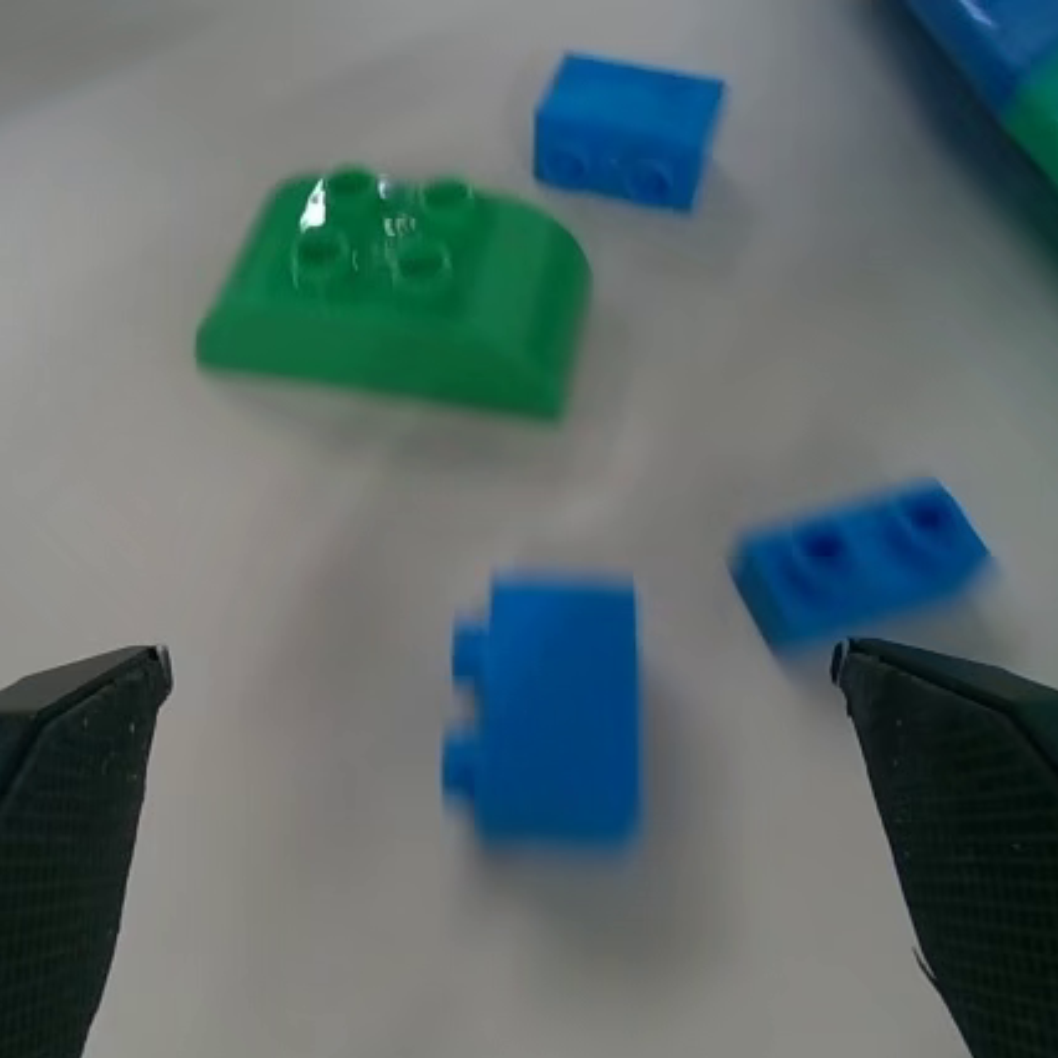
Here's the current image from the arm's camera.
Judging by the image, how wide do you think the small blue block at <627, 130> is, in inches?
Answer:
1.2 inches
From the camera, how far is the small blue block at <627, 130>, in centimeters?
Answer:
16.8 centimeters
